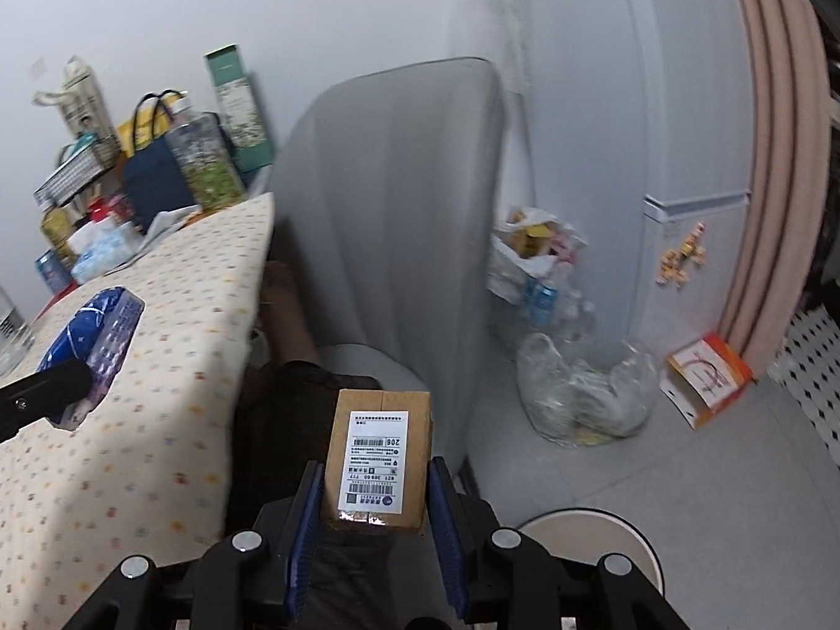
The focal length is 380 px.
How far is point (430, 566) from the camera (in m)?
0.795
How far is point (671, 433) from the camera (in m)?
0.807
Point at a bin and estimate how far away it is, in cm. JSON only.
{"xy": [631, 532], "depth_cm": 36.1}
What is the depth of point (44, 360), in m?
0.128
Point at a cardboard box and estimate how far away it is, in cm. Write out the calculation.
Location: (379, 461)
Edges: (327, 455), (427, 463)
Apparent size = sqrt((427 - 327)^2 + (463 - 455)^2) = 100 px
Actual size: about 3.1 cm
Depth = focal length * actual size / apparent size = 380 * 3.1 / 100 = 11.8 cm
